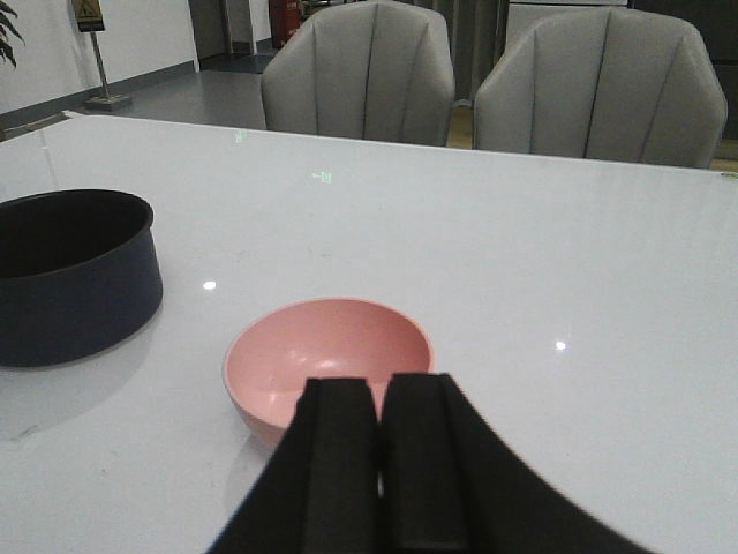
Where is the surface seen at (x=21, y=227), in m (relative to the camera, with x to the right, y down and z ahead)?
(-0.321, -0.034, 0.534)

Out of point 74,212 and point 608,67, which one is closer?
point 74,212

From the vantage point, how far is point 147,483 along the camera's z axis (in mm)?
354

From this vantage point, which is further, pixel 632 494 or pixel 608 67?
pixel 608 67

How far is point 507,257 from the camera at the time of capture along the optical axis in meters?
0.598

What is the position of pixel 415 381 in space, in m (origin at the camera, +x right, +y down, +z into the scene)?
(0.010, 0.024, 0.114)

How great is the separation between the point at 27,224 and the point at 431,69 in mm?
963

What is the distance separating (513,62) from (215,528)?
113.3 centimetres

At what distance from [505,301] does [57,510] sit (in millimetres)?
381

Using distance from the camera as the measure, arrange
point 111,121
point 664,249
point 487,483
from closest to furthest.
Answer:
1. point 487,483
2. point 664,249
3. point 111,121

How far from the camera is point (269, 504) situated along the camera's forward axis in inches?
3.11

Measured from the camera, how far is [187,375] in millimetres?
440

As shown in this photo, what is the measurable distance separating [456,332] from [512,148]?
0.867 metres

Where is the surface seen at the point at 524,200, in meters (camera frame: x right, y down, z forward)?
(0.203, -0.082, 0.729)

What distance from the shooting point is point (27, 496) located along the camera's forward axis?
346 millimetres

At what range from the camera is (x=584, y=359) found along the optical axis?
17.83 inches

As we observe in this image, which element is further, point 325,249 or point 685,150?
point 685,150

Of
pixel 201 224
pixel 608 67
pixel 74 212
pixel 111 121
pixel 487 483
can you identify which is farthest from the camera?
pixel 608 67

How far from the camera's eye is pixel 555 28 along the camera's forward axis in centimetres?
122.1

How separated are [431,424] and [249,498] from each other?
0.115 feet

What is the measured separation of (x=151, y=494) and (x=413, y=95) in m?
1.144

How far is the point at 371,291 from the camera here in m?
0.545

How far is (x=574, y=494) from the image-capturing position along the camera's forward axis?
0.344 meters
